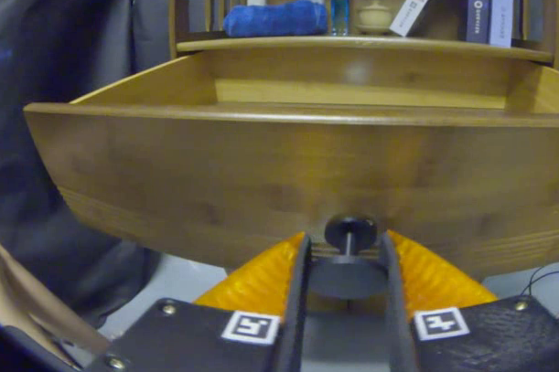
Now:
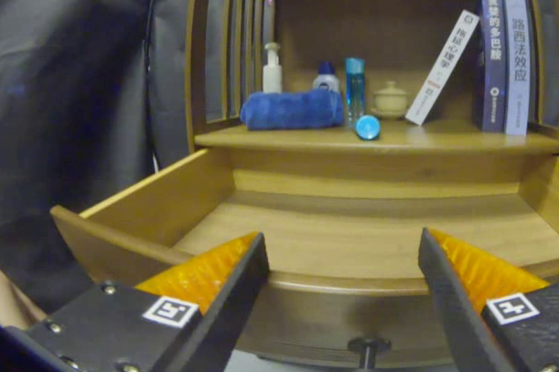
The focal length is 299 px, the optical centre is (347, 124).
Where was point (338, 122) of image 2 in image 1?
[321, 30]
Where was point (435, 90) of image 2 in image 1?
[419, 4]
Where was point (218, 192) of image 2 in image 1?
[200, 101]
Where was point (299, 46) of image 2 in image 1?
out of view
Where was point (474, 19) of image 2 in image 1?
out of view
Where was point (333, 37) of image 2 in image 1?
out of view
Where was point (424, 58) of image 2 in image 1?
out of view
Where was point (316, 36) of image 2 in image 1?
out of view
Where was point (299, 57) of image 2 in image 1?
out of view
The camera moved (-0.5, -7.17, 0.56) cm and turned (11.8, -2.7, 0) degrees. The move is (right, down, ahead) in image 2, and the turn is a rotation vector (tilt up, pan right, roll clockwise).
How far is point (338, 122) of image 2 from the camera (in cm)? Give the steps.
In image 1: (321, 30)
Lens distortion: too large to triangulate
Depth by eye ~ 50.5 cm
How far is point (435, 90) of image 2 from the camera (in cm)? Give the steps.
In image 1: (419, 4)
Lens distortion: too large to triangulate
Depth by eye ~ 50.9 cm
